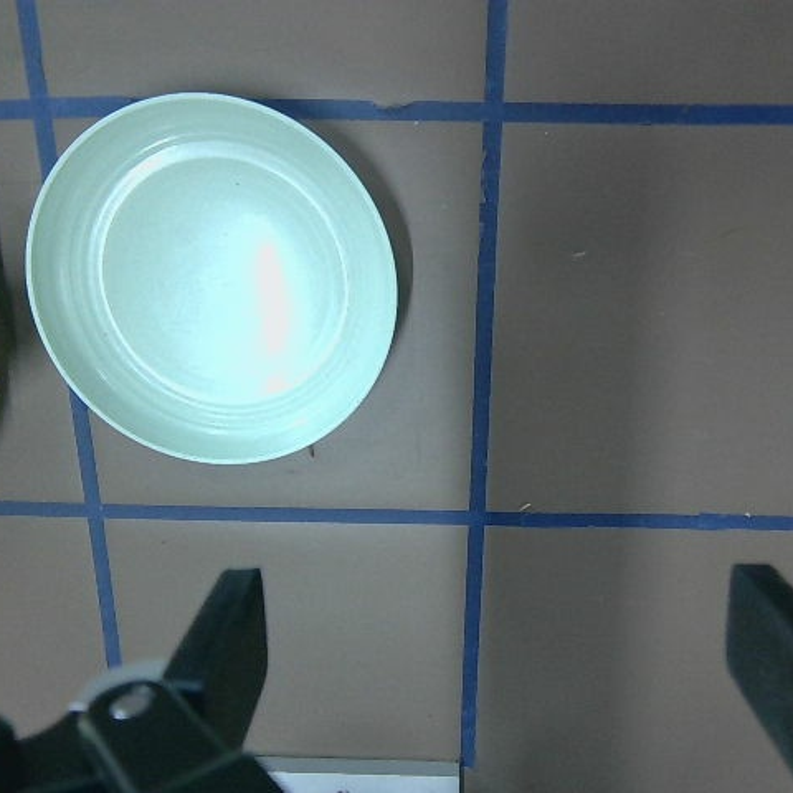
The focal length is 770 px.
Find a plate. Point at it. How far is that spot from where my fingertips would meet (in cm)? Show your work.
Where the fingertips would meet: pixel (495, 582), depth ≈ 15.9 cm
Plate: pixel (212, 276), depth ≈ 42.5 cm
Forward = object depth - fingertip depth = 42.5 - 15.9 = 26.6 cm
Right of the fingertips ≈ -13.6 cm
Down from the fingertips ≈ -10.3 cm
Straight-line distance = √(forward² + right² + down²) = √(26.6² + (-13.6)² + (-10.3)²) = 31.6 cm
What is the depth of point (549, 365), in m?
0.44
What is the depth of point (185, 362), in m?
0.44
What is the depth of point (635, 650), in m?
0.51
